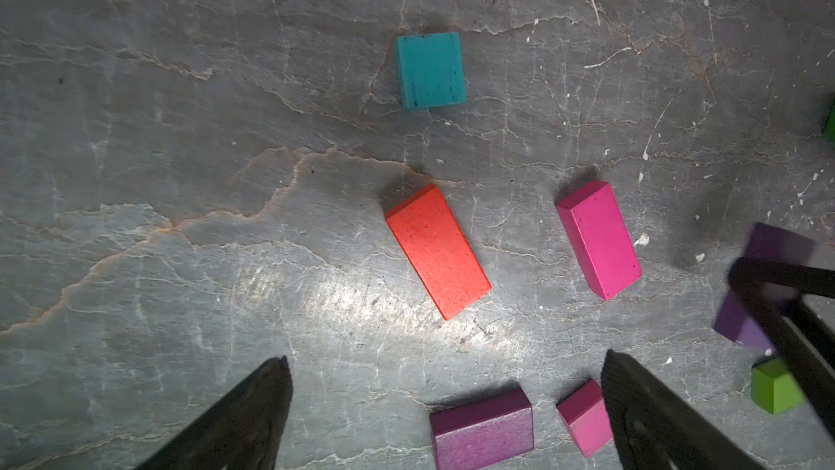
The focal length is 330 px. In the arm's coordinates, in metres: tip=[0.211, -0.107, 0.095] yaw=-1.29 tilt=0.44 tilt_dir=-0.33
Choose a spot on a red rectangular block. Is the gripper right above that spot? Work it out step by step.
Red rectangular block: pixel (436, 251)
Going straight down, the gripper lands at: (406, 276)
Gap right in the picture ≈ 0.013 m
Gap up in the picture ≈ 0.016 m
Picture right, in the arm's axes = (cos(yaw), sin(yaw)) = (cos(-1.29), sin(-1.29)) = (0.277, -0.961)
Picture up, in the arm's axes = (-sin(yaw), cos(yaw)) = (0.961, 0.277)
Move = gap right · picture right + gap up · picture up = 0.013 · (0.277, -0.961) + 0.016 · (0.961, 0.277) = (0.019, -0.008) m
New position = tip + move = (0.211, -0.107) + (0.019, -0.008) = (0.230, -0.115) m
Distance to move = √(0.019² + (-0.008)²) = 0.021 m
Lined up (within 0.02 m)? 0.021 ≥ 0.02, so no
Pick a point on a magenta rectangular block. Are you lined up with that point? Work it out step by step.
Magenta rectangular block: pixel (599, 241)
Going straight down, the gripper lands at: (406, 276)
Gap right in the picture ≈ 0.107 m
Gap up in the picture ≈ 0.014 m
Picture right, in the arm's axes = (cos(yaw), sin(yaw)) = (cos(-1.29), sin(-1.29)) = (0.277, -0.961)
Picture up, in the arm's axes = (-sin(yaw), cos(yaw)) = (0.961, 0.277)
Move = gap right · picture right + gap up · picture up = 0.107 · (0.277, -0.961) + 0.014 · (0.961, 0.277) = (0.043, -0.099) m
New position = tip + move = (0.211, -0.107) + (0.043, -0.099) = (0.254, -0.206) m
Distance to move = √(0.043² + (-0.099)²) = 0.108 m
Lined up (within 0.02 m)? 0.108 ≥ 0.02, so no
